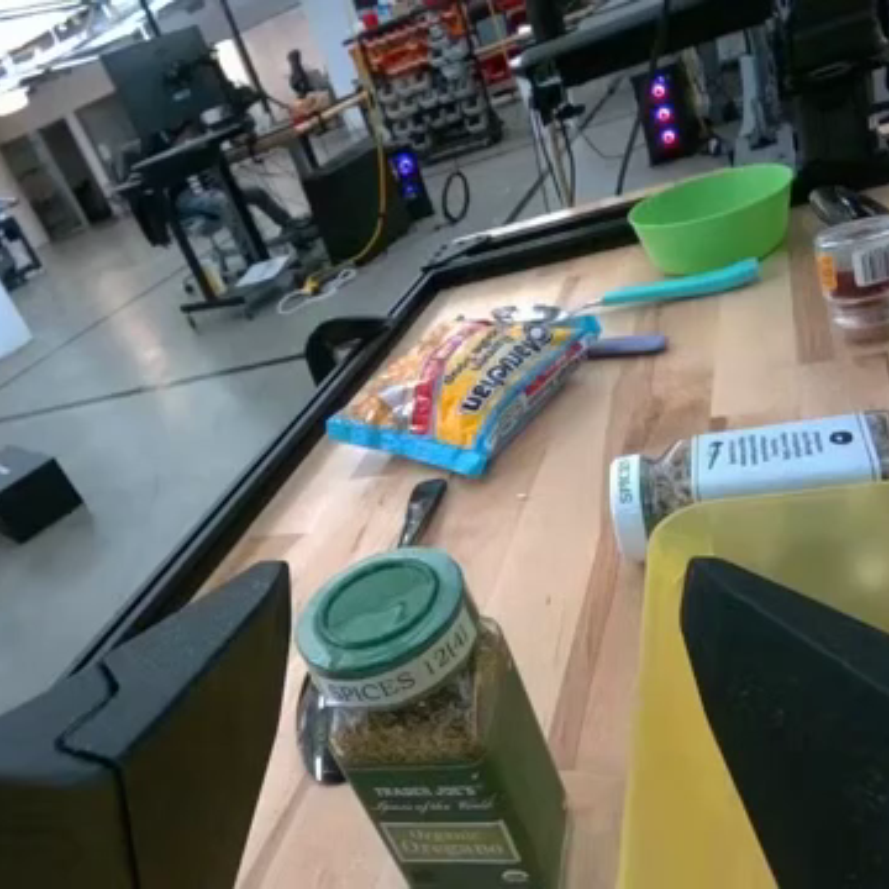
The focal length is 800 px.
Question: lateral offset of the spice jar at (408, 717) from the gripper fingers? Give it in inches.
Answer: 0.5 in to the left

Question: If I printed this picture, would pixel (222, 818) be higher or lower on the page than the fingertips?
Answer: lower

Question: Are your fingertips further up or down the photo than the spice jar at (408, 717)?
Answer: up

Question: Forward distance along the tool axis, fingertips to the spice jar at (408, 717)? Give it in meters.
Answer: roughly 0.069 m

